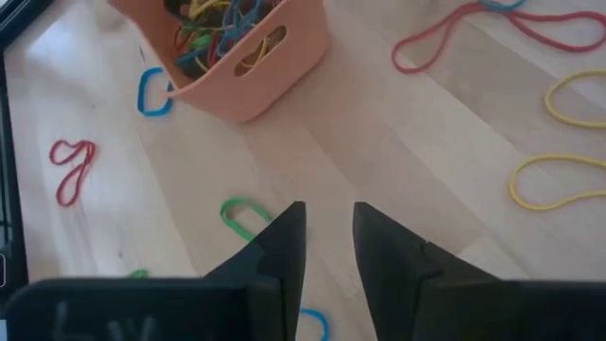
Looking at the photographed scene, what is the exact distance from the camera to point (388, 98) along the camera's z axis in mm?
229

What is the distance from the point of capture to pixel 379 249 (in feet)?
0.269

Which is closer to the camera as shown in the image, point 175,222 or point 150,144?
point 175,222

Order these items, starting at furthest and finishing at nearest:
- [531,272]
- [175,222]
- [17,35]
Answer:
[17,35]
[175,222]
[531,272]

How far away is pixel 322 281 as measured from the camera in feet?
0.675

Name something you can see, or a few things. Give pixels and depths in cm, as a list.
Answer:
- orange-red bin [270, 71]: 22.7 cm

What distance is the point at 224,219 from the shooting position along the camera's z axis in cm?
25.0

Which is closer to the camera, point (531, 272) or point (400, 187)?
point (531, 272)

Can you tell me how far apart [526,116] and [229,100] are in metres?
0.198

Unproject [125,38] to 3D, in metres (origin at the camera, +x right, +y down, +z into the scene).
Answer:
(-0.226, -0.169, 0.393)

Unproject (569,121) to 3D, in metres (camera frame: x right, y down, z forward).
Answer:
(0.157, -0.028, 0.179)

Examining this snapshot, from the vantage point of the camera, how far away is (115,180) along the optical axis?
1.038ft

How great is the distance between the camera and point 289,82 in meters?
0.252

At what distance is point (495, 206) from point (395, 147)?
0.071 metres

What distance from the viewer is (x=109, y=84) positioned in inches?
14.74

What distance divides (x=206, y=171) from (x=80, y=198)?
0.547 feet

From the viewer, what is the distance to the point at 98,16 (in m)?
0.440

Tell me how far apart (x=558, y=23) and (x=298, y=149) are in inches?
7.59
